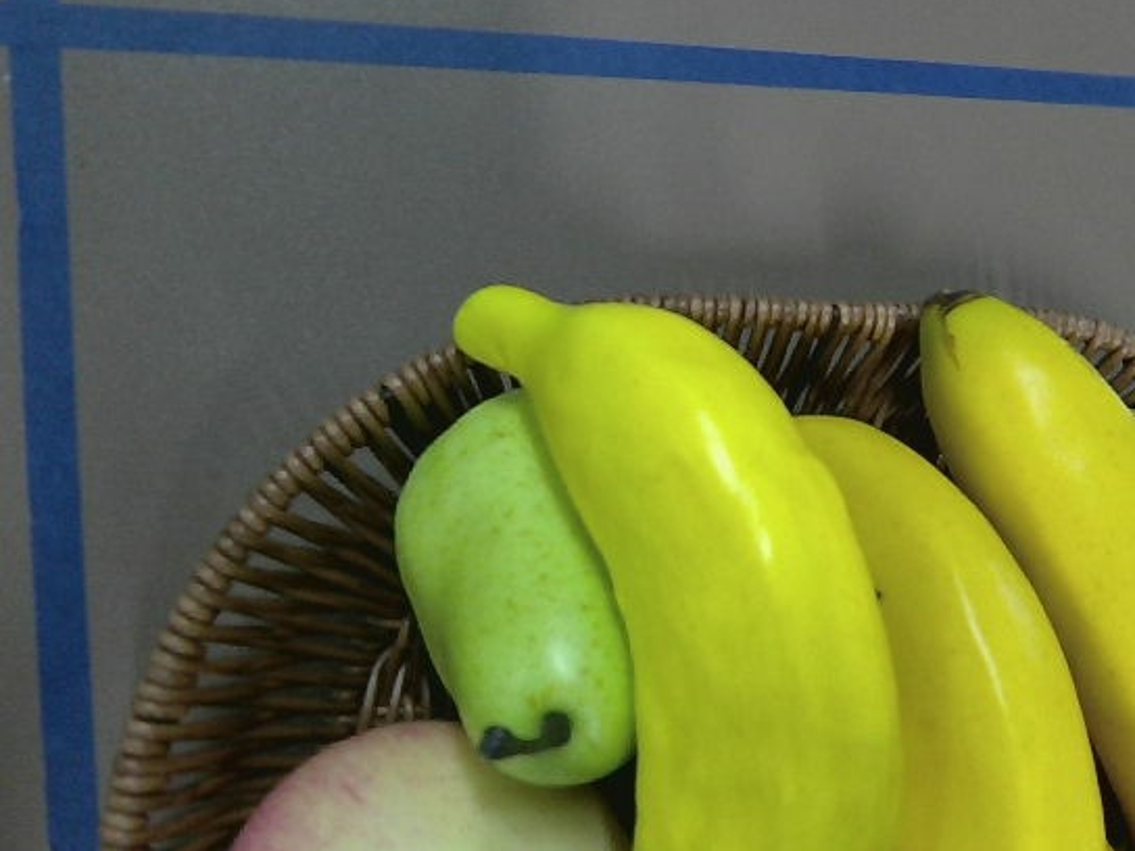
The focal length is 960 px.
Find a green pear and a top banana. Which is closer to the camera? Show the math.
Green pear: pixel (512, 593), depth ~ 15.7 cm
Top banana: pixel (731, 593), depth ~ 13.6 cm
Compare the depths: 13.6 < 15.7
Answer: top banana
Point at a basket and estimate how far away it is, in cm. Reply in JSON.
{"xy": [272, 612], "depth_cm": 19.8}
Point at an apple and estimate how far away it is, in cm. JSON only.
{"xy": [397, 822], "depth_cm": 16.4}
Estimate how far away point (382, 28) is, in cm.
23.6
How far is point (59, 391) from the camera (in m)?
0.21
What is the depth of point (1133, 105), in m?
0.31
